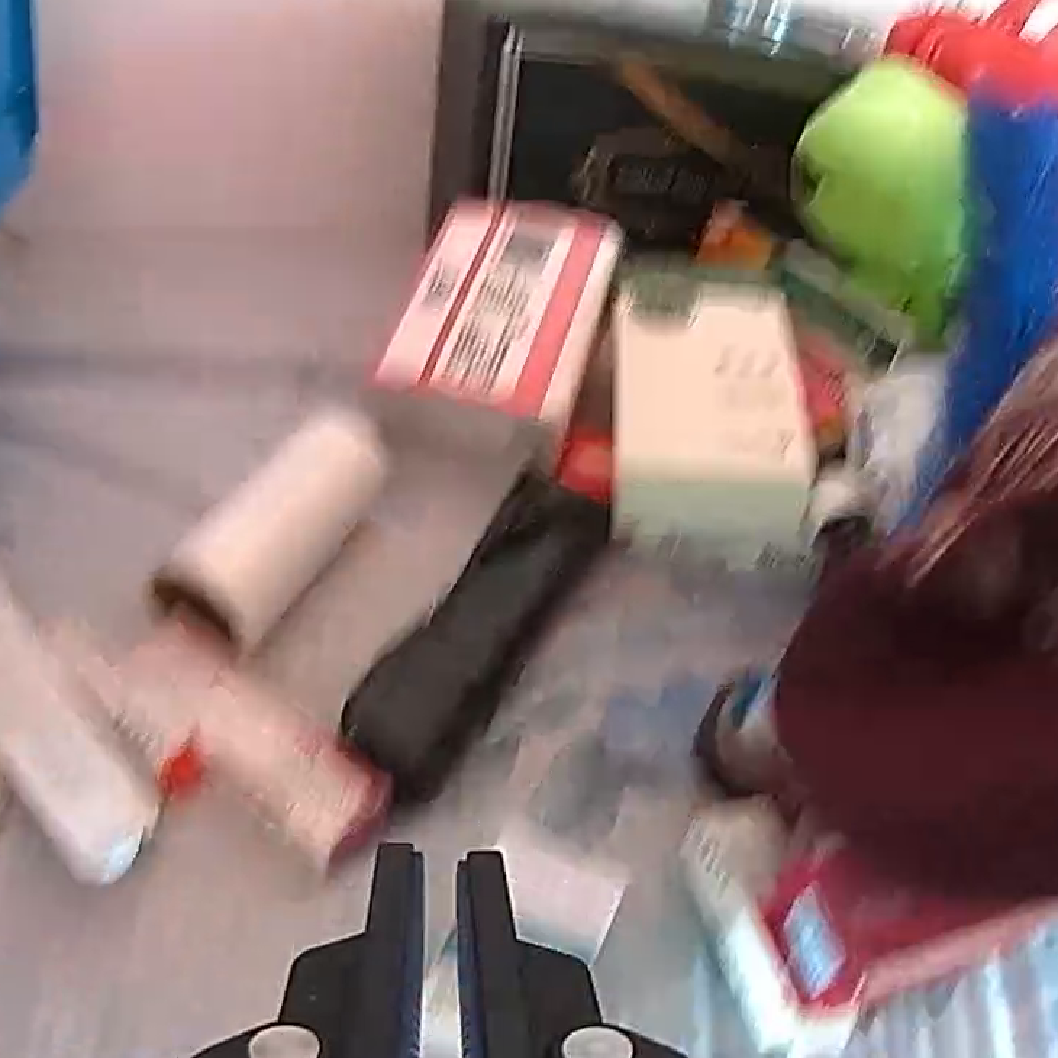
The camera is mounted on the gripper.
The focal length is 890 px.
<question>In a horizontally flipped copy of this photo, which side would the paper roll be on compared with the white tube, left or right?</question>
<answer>left</answer>
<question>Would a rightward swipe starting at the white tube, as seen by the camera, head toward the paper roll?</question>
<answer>yes</answer>
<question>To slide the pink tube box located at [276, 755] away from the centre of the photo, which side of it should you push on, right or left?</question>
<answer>right</answer>
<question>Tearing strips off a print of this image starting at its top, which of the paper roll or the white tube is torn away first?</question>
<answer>the paper roll</answer>
